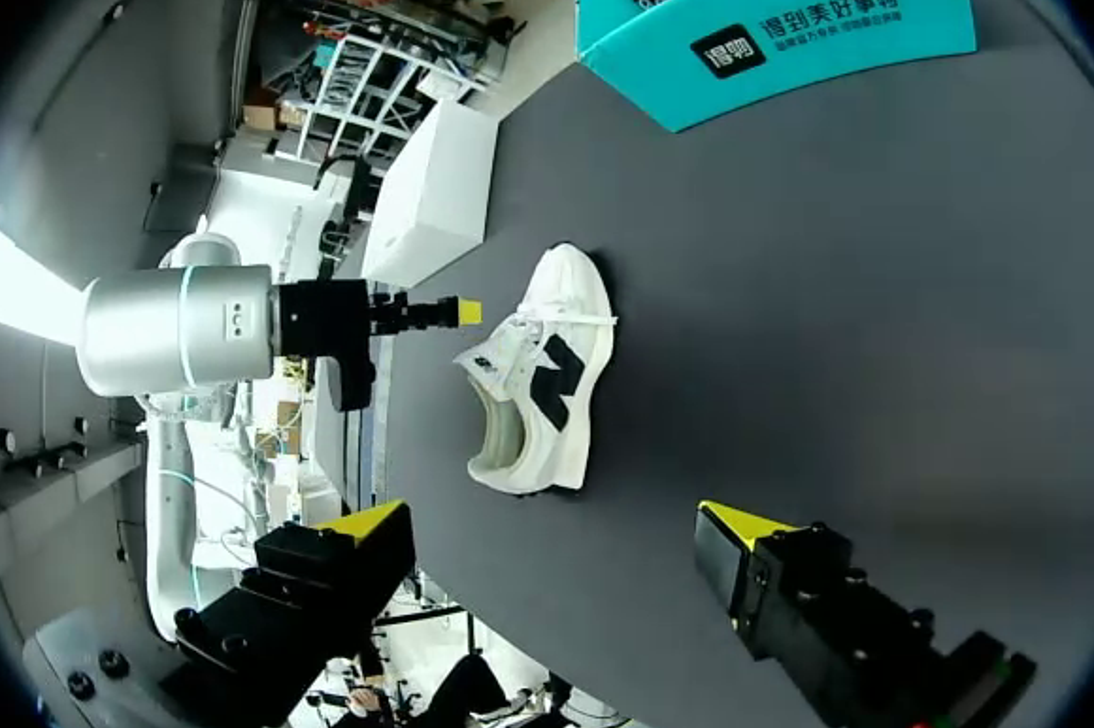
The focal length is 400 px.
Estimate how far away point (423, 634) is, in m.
2.614
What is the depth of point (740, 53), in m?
0.249
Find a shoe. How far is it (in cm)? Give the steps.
Position in the image: (534, 372)
Endpoints: (503, 492), (558, 245)
Size in pixels = √((558 − 503)² + (492 − 245)²) = 253 px
Actual size ≈ 28.0 cm
Distance = focal length × actual size / size in pixels = 400 × 28.0 / 253 = 44.3 cm
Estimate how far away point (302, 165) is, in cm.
386.0
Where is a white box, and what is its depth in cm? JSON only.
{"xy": [429, 219], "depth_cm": 62.1}
